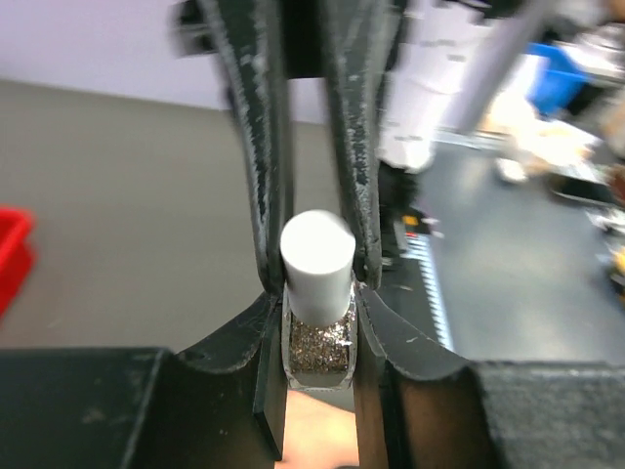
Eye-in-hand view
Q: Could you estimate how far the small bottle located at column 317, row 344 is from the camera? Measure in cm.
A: 10.6 centimetres
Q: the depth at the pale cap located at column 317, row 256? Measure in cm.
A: 8.1 centimetres
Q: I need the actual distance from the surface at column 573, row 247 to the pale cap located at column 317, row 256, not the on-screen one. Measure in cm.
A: 76.9 centimetres
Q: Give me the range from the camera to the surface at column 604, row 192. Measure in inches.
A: 31.5 inches
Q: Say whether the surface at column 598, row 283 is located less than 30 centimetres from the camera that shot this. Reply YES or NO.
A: NO
